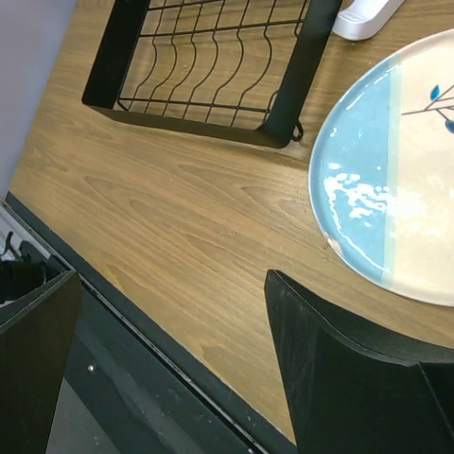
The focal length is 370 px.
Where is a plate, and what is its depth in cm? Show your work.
Pixel: (398, 161)
Edges: (397, 52), (397, 292)
Apparent size = 292 - 52 = 240 px
Real size ≈ 19.6 cm
Distance from the camera = focal length * real size / apparent size = 370 * 19.6 / 240 = 30.2 cm
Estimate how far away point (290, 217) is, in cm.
35.3
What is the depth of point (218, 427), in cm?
36.7
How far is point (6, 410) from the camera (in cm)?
8.7
